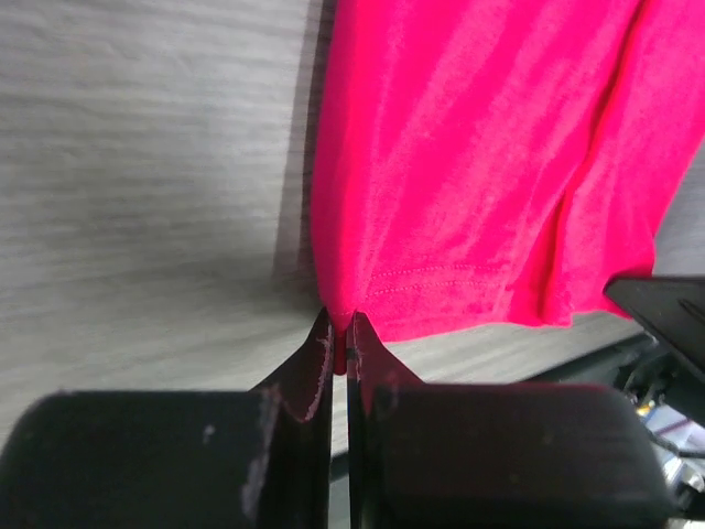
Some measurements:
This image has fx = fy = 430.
The distance between the camera and the surface at column 158, row 176 comes out to ten centimetres.
Seen from the camera, of the surface at column 25, row 209 and the surface at column 359, row 90 the further one is the surface at column 359, row 90.
The surface at column 247, row 313 has a depth from the camera of fourteen centimetres.
When the surface at column 97, row 149 and the surface at column 476, row 283 are compared by distance to the camera, the closer is the surface at column 97, row 149.
The range from the camera to the surface at column 423, row 246 is sixteen centimetres.
Taking depth into account, the surface at column 359, row 90 and the surface at column 158, row 176 are six centimetres apart.
